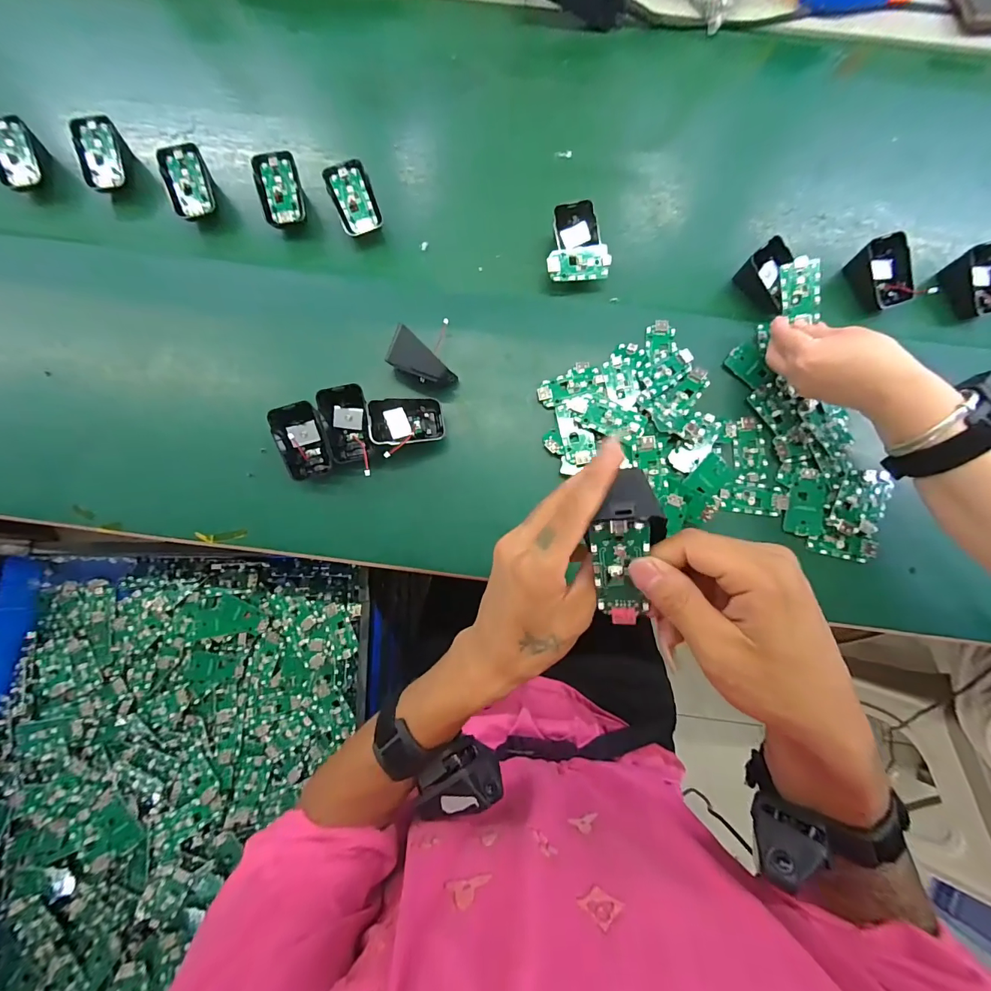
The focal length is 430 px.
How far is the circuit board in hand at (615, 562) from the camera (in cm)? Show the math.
Edge pixels: (621, 519), (621, 625)
Physical size ~ 6.0 cm
Size in the image = 625 - 519 = 106 px
Distance = focal length * physical size / size in the image = 430 * 6.0 / 106 = 24.3 cm
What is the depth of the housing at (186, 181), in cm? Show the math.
Edge pixels: (172, 145), (201, 219)
Physical size ~ 8.5 cm
Size in the image = sqrt((201 - 172)**2 + (219 - 145)**2) = 79 px
Distance = focal length * physical size / size in the image = 430 * 8.5 / 79 = 46.3 cm
